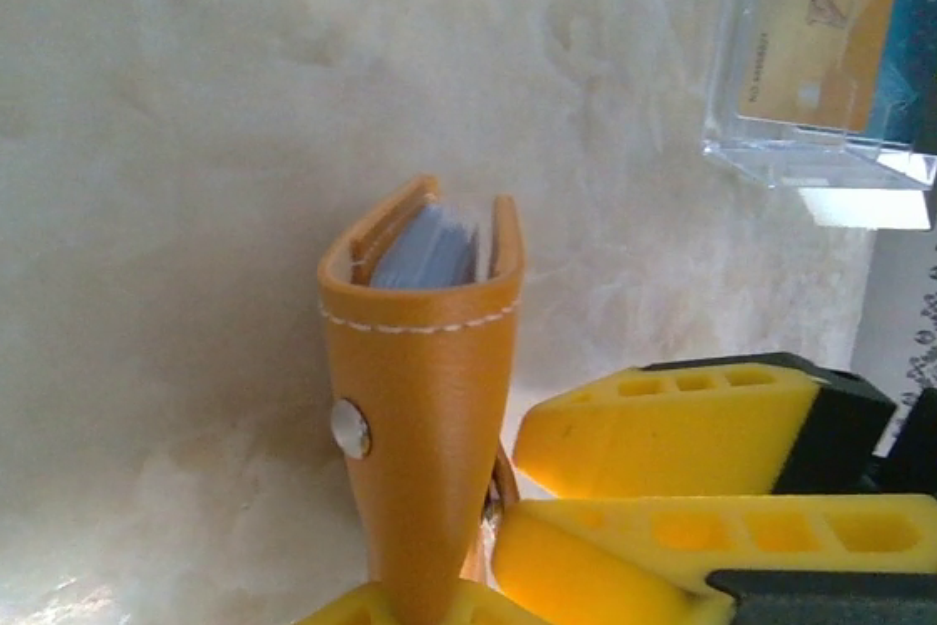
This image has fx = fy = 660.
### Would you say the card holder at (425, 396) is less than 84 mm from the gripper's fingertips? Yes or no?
yes

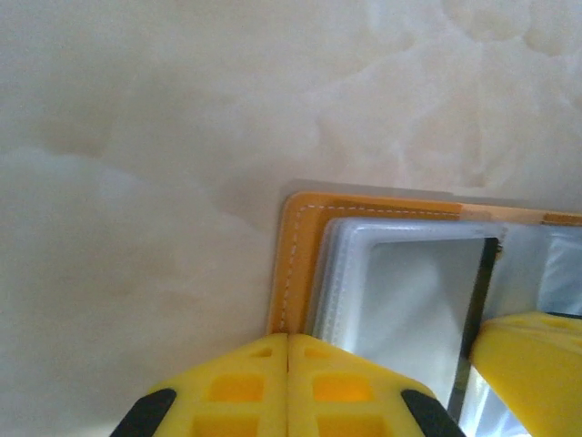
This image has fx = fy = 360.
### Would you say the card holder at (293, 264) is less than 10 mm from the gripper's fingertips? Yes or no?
no

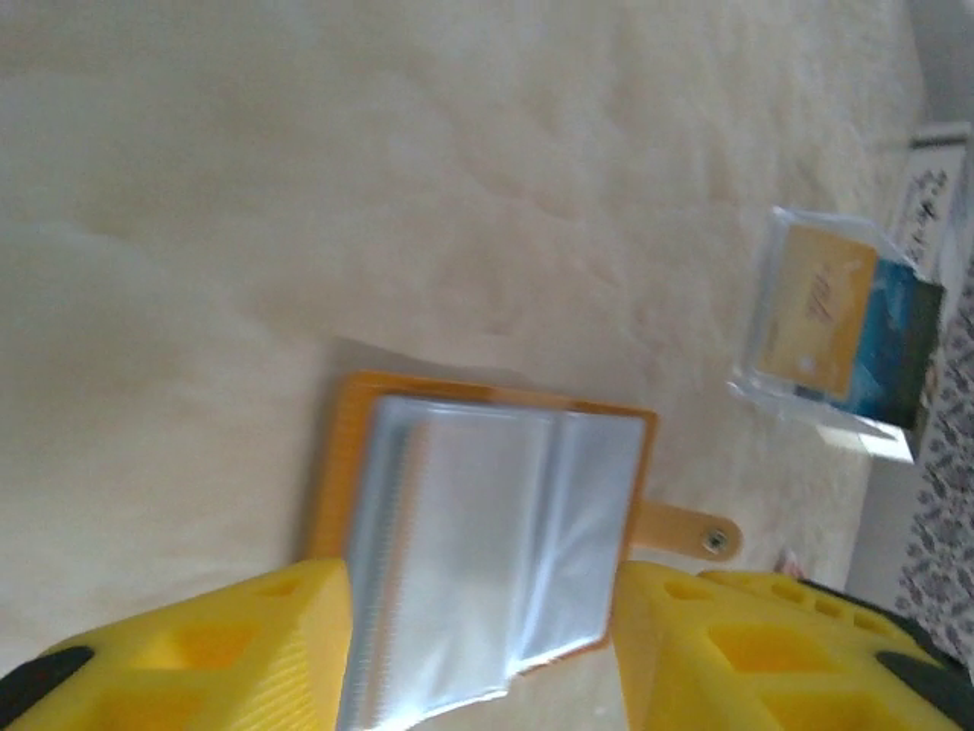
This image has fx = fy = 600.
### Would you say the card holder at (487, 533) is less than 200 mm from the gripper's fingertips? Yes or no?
yes

